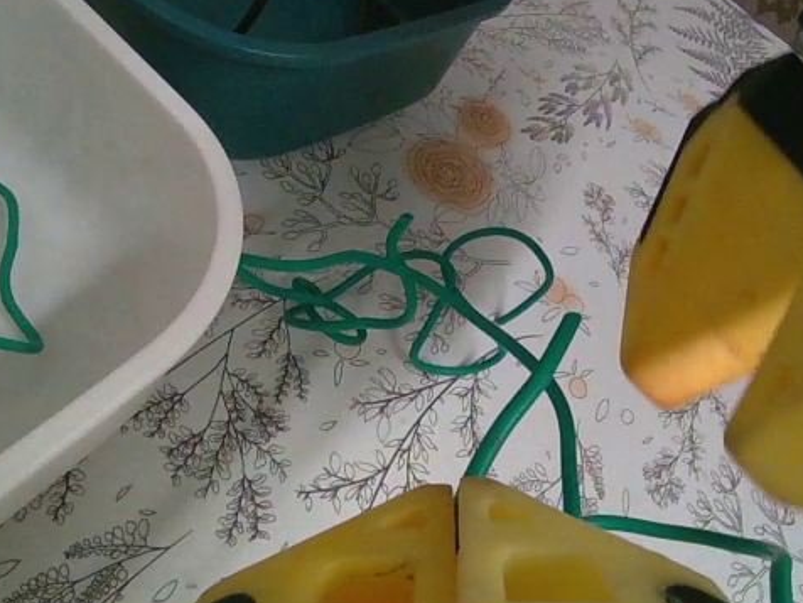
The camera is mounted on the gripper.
To be aimed dead at the teal bin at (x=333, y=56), I should move in my camera view up.
From the viewpoint of this photo, the white tray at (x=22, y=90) is 189 mm away.
In this image, the white tray sits on the gripper's left.
In the camera picture, the vertical way to aim at the white tray is up.
Relative to my fingers, the teal bin is on my left.
